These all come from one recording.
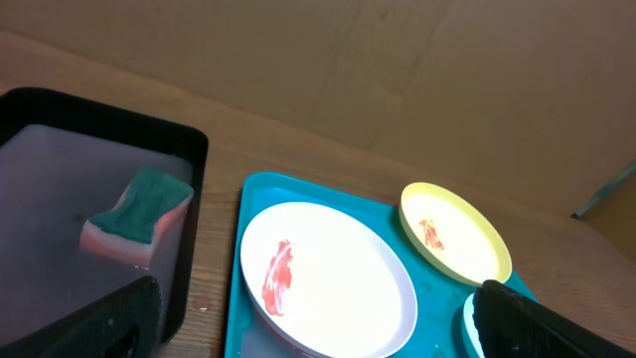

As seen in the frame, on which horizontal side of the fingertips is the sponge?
left
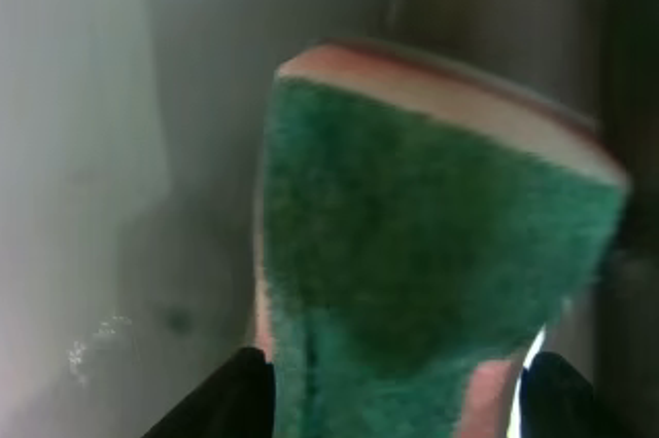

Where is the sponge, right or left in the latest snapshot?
right
